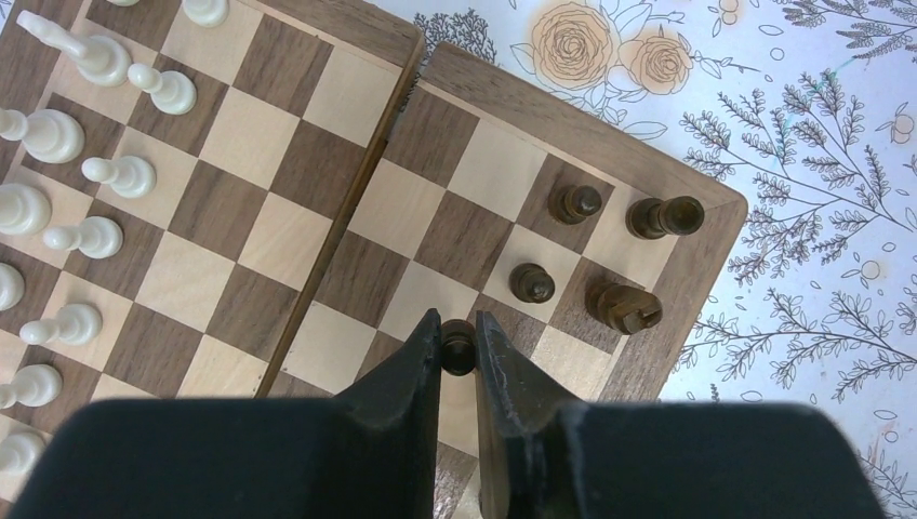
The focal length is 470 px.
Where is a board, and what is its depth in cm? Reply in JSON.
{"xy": [491, 145], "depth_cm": 18.3}
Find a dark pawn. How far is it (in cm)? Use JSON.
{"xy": [530, 280], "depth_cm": 16.2}
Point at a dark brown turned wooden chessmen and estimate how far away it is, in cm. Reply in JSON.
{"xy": [658, 218], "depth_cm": 16.3}
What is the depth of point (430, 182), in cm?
18.3
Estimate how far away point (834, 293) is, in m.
0.22
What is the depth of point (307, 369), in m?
0.18
